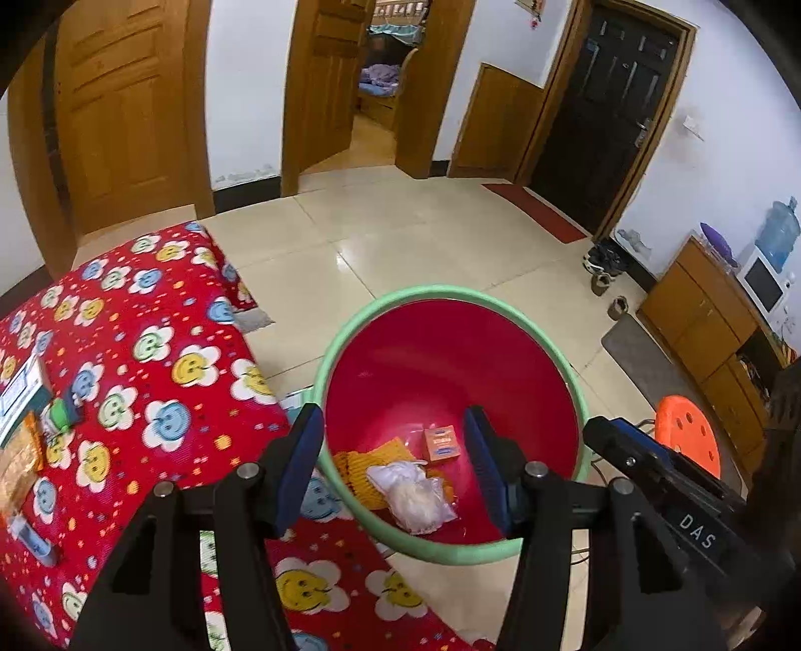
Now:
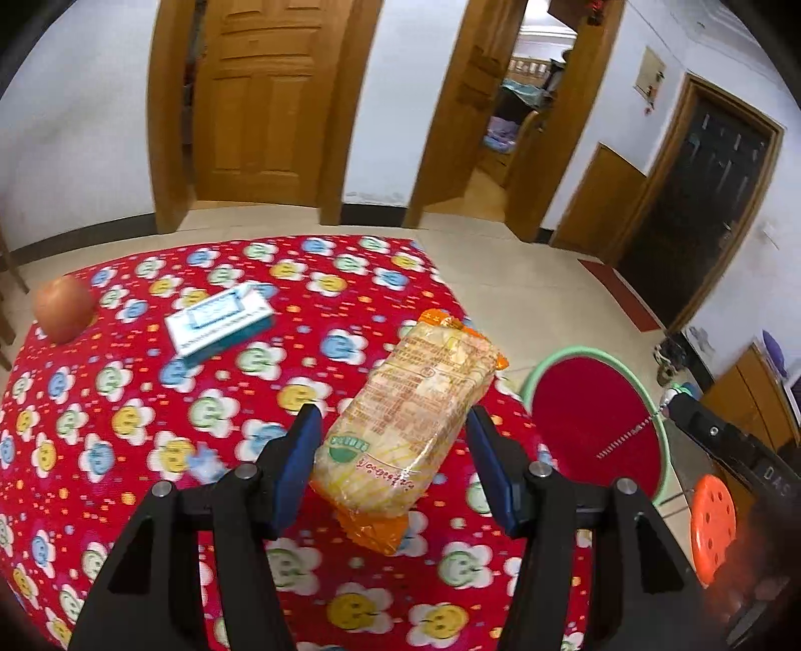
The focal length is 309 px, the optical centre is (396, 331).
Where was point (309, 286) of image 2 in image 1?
[76, 320]
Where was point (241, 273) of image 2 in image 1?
[35, 328]
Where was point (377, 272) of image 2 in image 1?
[135, 277]
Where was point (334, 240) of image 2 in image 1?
[110, 255]
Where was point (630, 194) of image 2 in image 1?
[527, 109]
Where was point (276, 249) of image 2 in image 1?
[62, 289]
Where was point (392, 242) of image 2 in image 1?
[165, 232]
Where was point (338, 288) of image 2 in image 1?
[96, 313]
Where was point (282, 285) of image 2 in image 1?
[58, 328]
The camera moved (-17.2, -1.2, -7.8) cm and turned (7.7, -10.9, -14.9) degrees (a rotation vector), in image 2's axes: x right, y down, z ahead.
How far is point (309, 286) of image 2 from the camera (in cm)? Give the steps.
Same point in image 1: (76, 320)
Lens distortion: too large to triangulate
Estimated depth ≈ 30.8 cm
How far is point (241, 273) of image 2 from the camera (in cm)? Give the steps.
Same point in image 1: (35, 328)
Lens distortion: too large to triangulate
Estimated depth ≈ 29.8 cm
